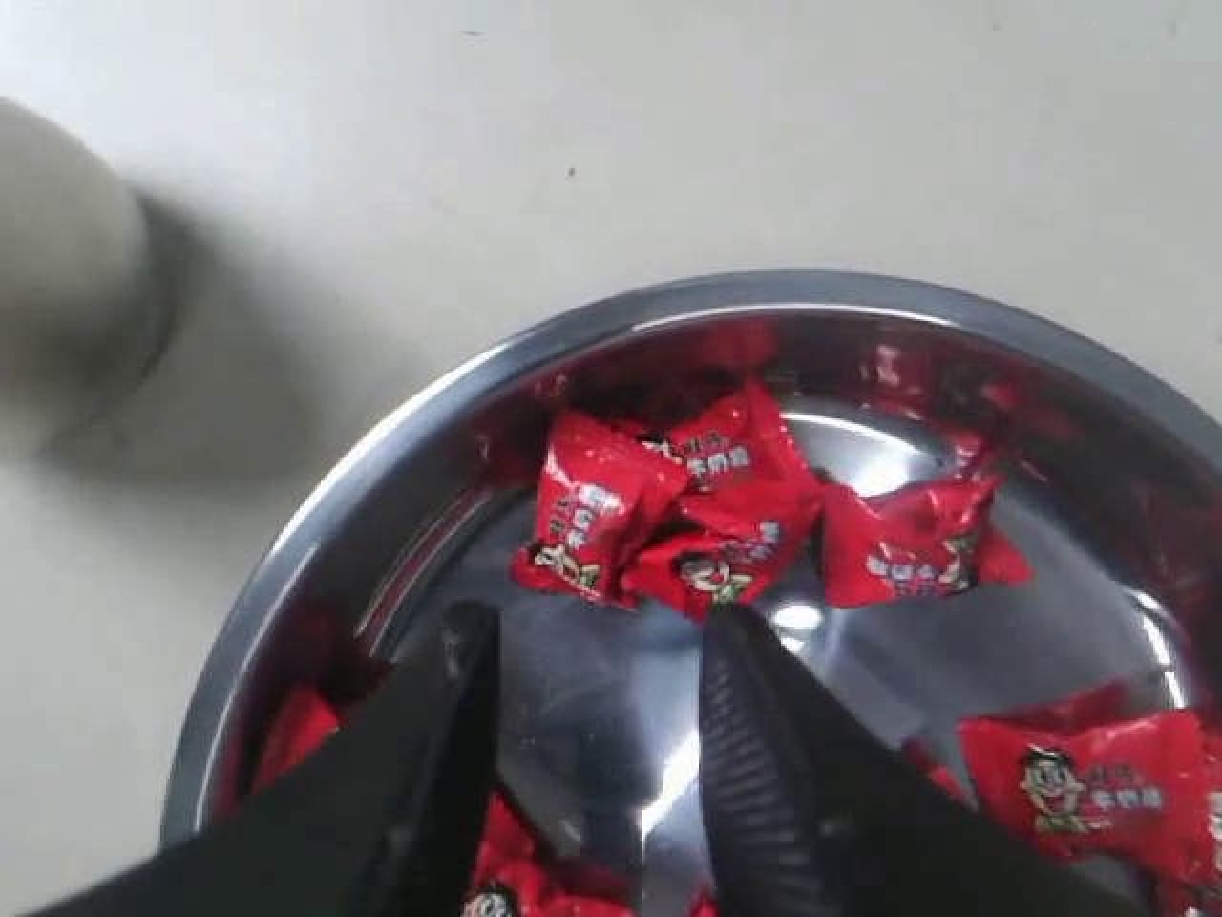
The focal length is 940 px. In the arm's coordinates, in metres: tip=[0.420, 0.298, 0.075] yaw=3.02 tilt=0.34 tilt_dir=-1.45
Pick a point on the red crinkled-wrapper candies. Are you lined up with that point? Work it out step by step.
Red crinkled-wrapper candies: pixel (716, 505)
Spot straight below the gripper: (629, 566)
Gap right in the picture ≈ 0.017 m
Gap up in the picture ≈ 0.013 m
Picture right, in the arm's axes = (cos(yaw), sin(yaw)) = (cos(3.02), sin(3.02)) = (-0.993, 0.121)
Picture up, in the arm's axes = (-sin(yaw), cos(yaw)) = (-0.121, -0.993)
Move = gap right × picture right + gap up × picture up = 0.017 × (-0.993, 0.121) + 0.013 × (-0.121, -0.993) = (-0.018, -0.011) m
Target = tip + move = (0.420, 0.298) + (-0.018, -0.011) = (0.402, 0.287) m
Distance to move = √((-0.018)² + (-0.011)²) = 0.021 m
Lined up (within 0.02 m)? 0.021 ≥ 0.02, so no
